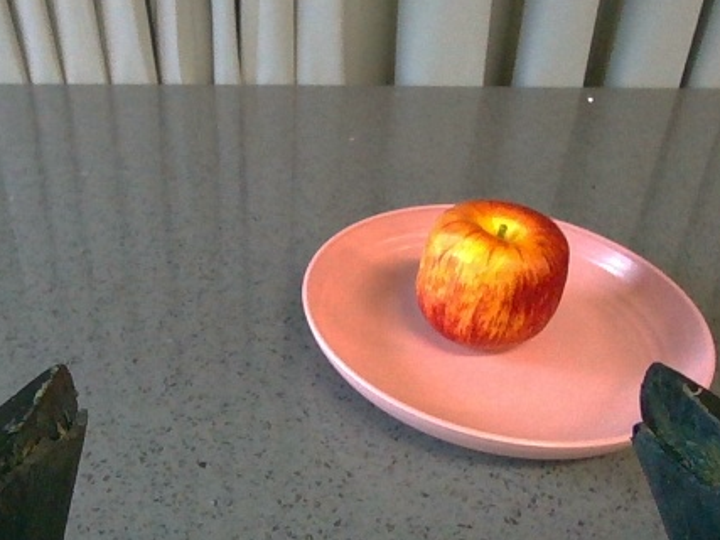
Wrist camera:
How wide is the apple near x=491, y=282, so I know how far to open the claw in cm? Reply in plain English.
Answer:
6.5 cm
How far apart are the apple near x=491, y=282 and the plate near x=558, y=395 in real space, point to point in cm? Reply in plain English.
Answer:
Around 6.4 cm.
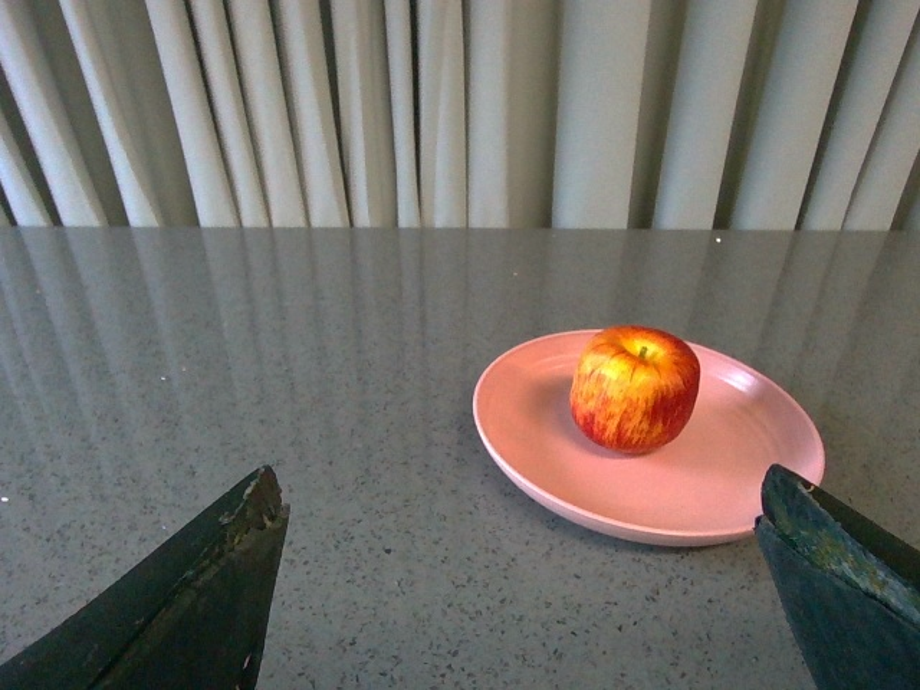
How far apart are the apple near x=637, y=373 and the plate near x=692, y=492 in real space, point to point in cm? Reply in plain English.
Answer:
Around 7.3 cm.
